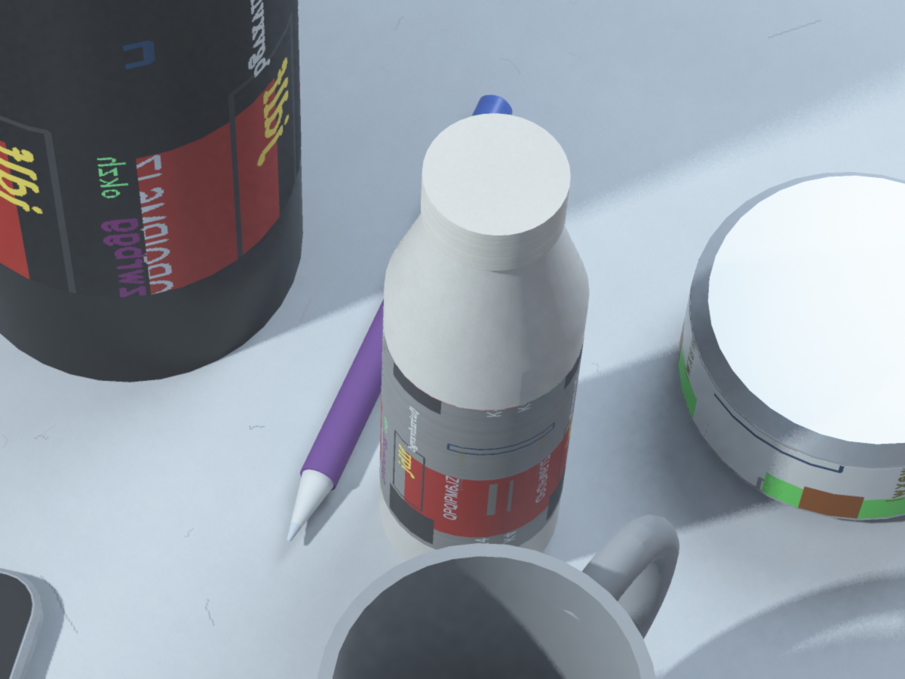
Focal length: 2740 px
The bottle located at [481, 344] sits 57.2 cm from the camera.
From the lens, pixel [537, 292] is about 56.7 cm away.
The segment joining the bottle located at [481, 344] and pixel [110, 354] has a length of 13.8 cm.
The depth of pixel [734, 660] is 65.4 cm.
